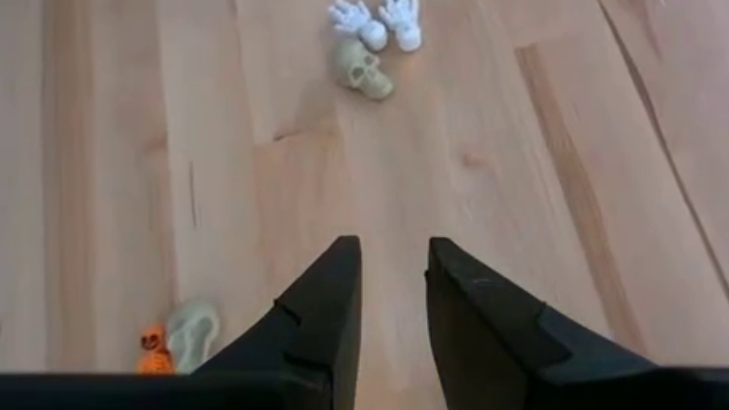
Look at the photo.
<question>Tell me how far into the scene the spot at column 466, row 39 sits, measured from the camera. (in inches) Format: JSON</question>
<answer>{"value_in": 9.8}</answer>
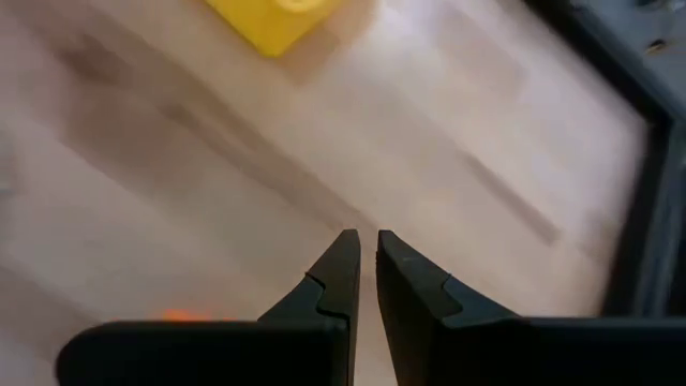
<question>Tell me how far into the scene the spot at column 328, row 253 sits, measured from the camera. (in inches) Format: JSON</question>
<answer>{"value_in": 3.4}</answer>
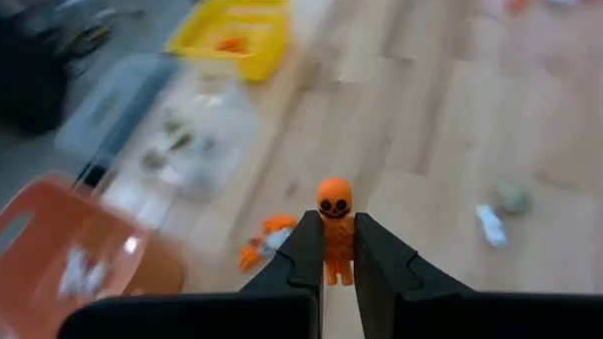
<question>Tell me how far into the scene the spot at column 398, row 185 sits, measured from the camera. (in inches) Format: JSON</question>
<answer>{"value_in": 12.2}</answer>
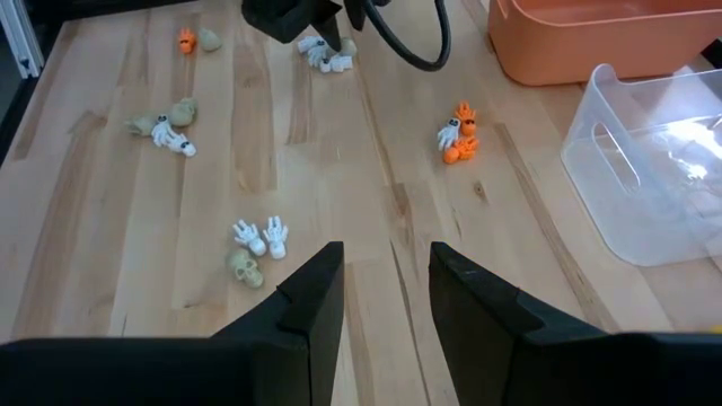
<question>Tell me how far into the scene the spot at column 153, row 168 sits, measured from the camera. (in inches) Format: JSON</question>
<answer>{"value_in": 13.7}</answer>
